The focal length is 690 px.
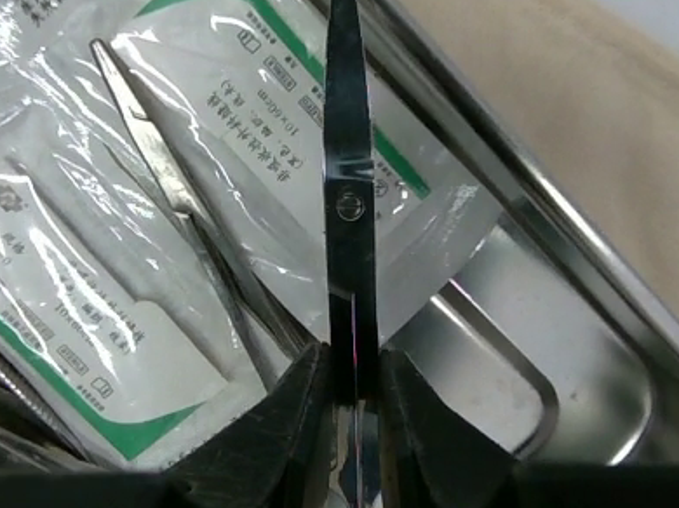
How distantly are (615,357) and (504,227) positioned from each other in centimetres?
5.6

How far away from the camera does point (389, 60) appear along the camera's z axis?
0.547 feet

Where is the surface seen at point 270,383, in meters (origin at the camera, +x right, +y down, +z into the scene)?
(-0.018, 0.035, 0.184)

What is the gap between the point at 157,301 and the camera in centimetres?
17.6

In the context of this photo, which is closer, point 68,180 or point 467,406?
point 68,180

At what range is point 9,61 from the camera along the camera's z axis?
159 mm

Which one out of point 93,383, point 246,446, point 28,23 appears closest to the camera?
point 246,446

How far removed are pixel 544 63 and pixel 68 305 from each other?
13.5 cm

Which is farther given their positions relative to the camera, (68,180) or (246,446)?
(68,180)

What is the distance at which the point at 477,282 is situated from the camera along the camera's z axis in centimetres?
19.0

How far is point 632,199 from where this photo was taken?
0.19 m

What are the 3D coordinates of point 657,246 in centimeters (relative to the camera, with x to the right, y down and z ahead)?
(9.0, -0.2, 19.1)

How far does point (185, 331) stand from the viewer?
179 mm

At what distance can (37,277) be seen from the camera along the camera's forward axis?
0.17m

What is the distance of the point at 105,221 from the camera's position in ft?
0.56

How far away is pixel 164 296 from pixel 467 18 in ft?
0.34

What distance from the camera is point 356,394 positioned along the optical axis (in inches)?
5.24

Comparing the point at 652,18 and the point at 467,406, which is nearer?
the point at 652,18

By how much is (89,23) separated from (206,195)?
47 mm

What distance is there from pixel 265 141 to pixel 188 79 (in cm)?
2.3

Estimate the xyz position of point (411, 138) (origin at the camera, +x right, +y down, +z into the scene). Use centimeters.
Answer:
(1.9, -3.0, 17.5)

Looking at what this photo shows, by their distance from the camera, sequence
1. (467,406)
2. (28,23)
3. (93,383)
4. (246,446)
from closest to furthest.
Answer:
(246,446), (28,23), (93,383), (467,406)
